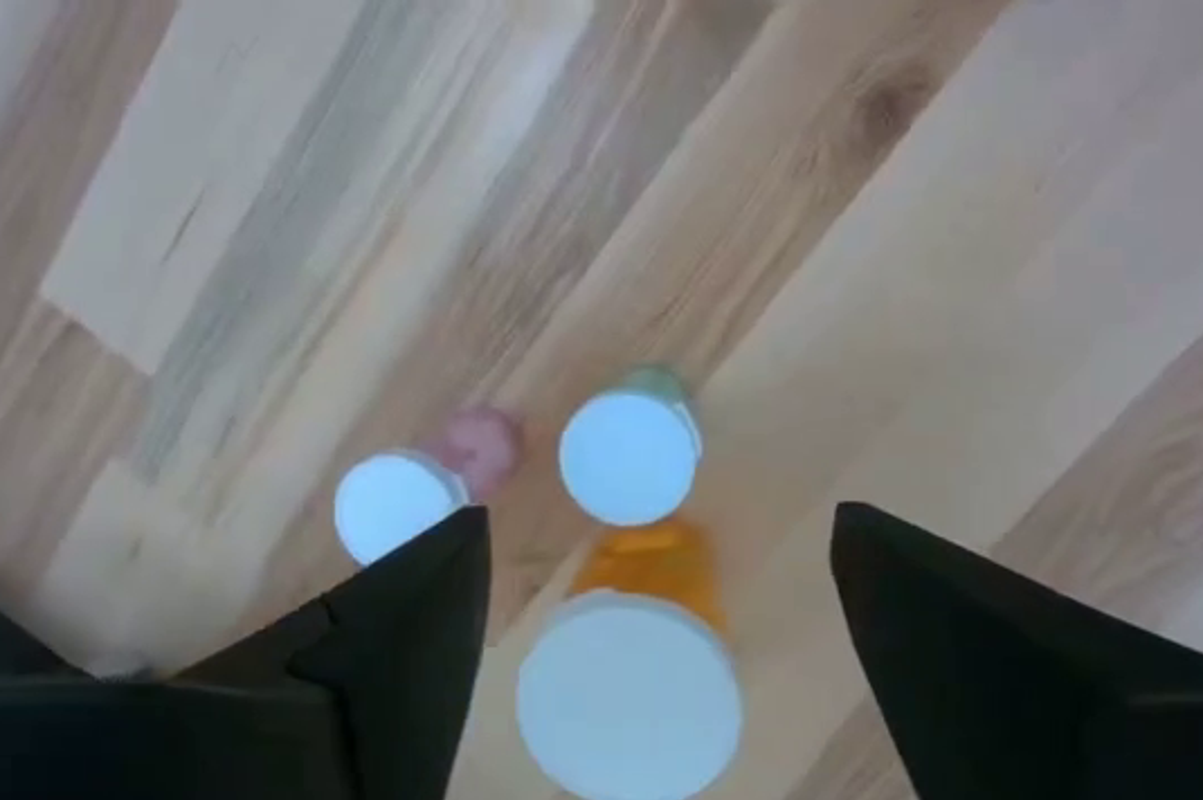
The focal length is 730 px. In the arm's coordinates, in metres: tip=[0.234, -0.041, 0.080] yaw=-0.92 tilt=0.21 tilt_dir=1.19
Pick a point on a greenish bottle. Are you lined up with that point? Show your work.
Greenish bottle: at (630, 452)
Going straight down, the gripper lands at: (665, 486)
Error right in the image ≈ -0.007 m
Error up in the image ≈ 0.006 m
Image right, in the arm's axes = (cos(yaw), sin(yaw)) = (cos(-0.92), sin(-0.92)) = (0.606, -0.796)
Image up, in the arm's axes = (-sin(yaw), cos(yaw)) = (0.796, 0.606)
Move = error right × image right + error up × image up = -0.007 × (0.606, -0.796) + 0.006 × (0.796, 0.606) = (0.001, 0.009) m
New position = tip + move = (0.234, -0.041) + (0.001, 0.009) = (0.235, -0.032) m
Distance to move = √(0.001² + 0.009²) = 0.009 m
Lined up (within 0.02 m)? 0.009 < 0.02, so yes
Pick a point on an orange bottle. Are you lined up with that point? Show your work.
Orange bottle: at (632, 677)
Going straight down, the gripper lands at: (665, 486)
Error right in the image ≈ -0.005 m
Error up in the image ≈ -0.039 m
Image right, in the arm's axes = (cos(yaw), sin(yaw)) = (cos(-0.92), sin(-0.92)) = (0.606, -0.796)
Image up, in the arm's axes = (-sin(yaw), cos(yaw)) = (0.796, 0.606)
Move = error right × image right + error up × image up = -0.005 × (0.606, -0.796) + (-0.039) × (0.796, 0.606) = (-0.034, -0.020) m
New position = tip + move = (0.234, -0.041) + (-0.034, -0.020) = (0.200, -0.061) m
Distance to move = √((-0.034)² + (-0.020)²) = 0.039 m
Lined up (within 0.02 m)? 0.039 ≥ 0.02, so no
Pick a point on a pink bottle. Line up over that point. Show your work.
Pink bottle: at (410, 500)
Going straight down, the gripper lands at: (665, 486)
Error right in the image ≈ -0.051 m
Error up in the image ≈ -0.005 m
Image right, in the arm's axes = (cos(yaw), sin(yaw)) = (cos(-0.92), sin(-0.92)) = (0.606, -0.796)
Image up, in the arm's axes = (-sin(yaw), cos(yaw)) = (0.796, 0.606)
Move = error right × image right + error up × image up = -0.051 × (0.606, -0.796) + (-0.005) × (0.796, 0.606) = (-0.035, 0.038) m
New position = tip + move = (0.234, -0.041) + (-0.035, 0.038) = (0.199, -0.003) m
Distance to move = √((-0.035)² + 0.038²) = 0.052 m
Already lined up (within 0.02 m)? 0.052 ≥ 0.02, so no
